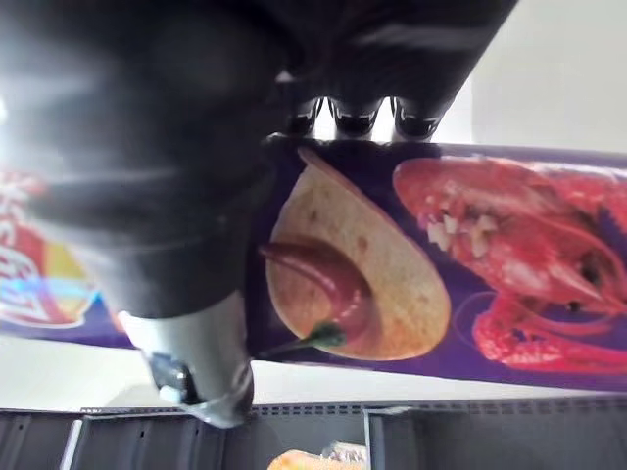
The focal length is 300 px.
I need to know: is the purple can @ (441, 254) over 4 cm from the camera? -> yes
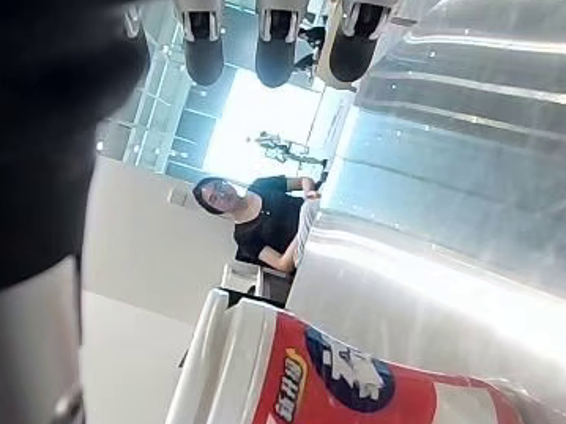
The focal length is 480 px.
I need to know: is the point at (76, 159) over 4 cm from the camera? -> yes
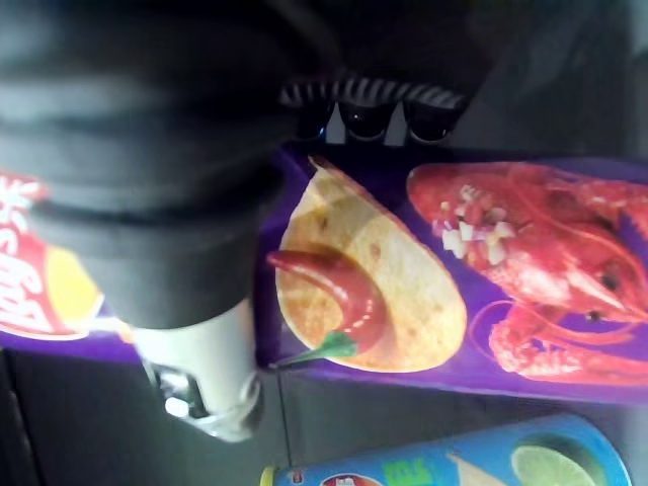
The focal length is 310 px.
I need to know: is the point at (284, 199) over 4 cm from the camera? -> yes
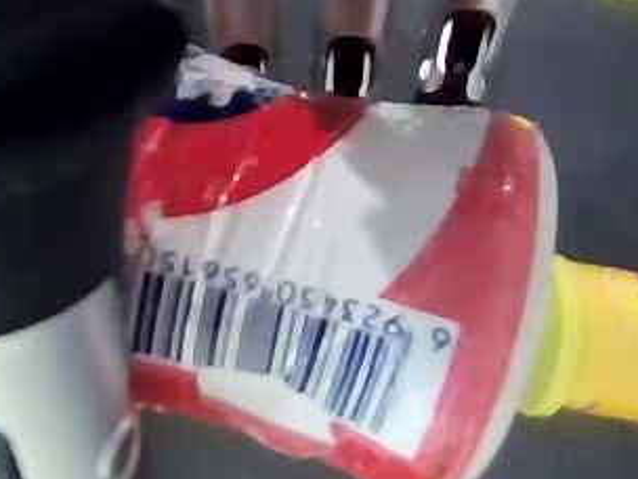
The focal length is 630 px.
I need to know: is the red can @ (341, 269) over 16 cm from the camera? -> no
